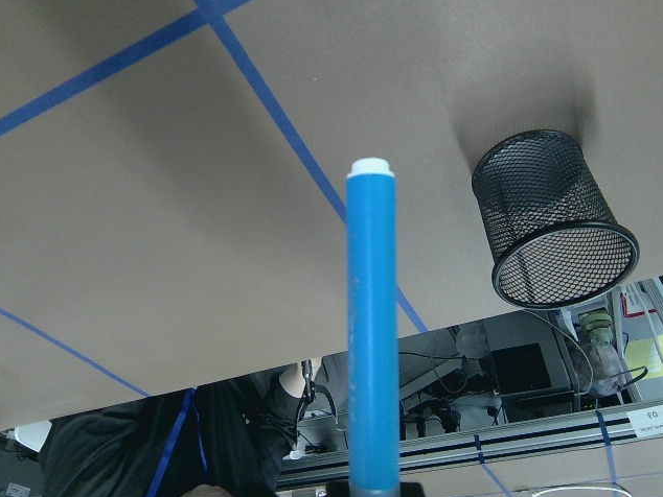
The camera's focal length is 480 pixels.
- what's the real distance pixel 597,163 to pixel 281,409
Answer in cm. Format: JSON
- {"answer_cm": 94.9}
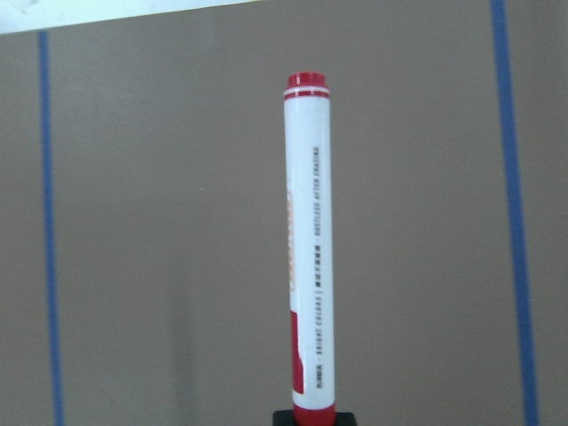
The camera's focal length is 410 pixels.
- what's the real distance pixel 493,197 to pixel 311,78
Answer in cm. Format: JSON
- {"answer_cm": 24.5}
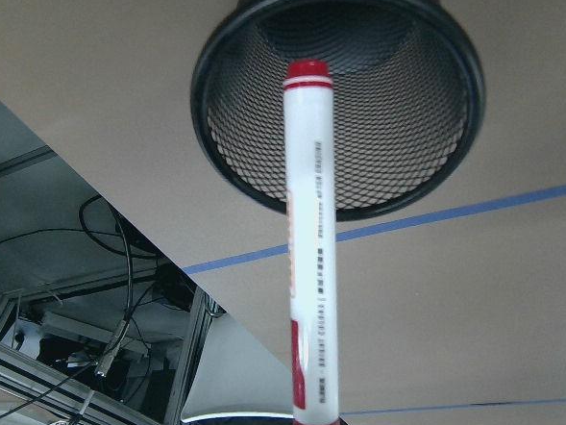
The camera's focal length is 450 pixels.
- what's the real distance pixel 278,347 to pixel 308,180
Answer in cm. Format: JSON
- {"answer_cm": 42.7}
